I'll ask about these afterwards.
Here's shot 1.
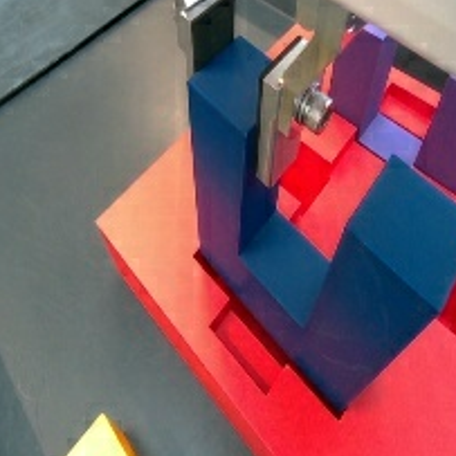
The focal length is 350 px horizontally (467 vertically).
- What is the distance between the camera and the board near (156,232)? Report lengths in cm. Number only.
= 22.3
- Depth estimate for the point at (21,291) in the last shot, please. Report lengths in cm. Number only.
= 27.2
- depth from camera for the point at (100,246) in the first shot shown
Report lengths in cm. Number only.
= 28.6
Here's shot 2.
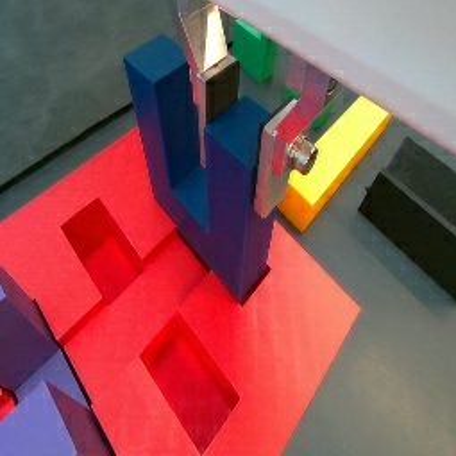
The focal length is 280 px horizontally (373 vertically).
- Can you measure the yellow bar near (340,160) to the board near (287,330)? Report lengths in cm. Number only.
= 16.9
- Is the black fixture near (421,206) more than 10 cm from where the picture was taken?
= Yes
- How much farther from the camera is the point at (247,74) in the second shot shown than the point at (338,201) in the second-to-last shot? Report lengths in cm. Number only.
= 18.2
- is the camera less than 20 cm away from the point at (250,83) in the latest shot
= No
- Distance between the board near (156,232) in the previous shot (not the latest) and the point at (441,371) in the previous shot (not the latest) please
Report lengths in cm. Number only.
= 16.7
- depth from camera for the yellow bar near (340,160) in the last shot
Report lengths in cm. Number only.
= 30.0
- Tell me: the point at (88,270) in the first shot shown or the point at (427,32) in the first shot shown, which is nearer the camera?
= point at (427,32) in the first shot shown
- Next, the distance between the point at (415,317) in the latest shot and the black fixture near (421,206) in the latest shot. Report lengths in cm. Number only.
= 8.0
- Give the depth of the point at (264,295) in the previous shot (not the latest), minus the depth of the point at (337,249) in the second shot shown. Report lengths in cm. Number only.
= -11.1
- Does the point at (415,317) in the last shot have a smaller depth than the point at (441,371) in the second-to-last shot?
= No
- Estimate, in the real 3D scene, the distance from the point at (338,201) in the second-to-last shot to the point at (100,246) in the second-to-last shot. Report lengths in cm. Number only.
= 18.7
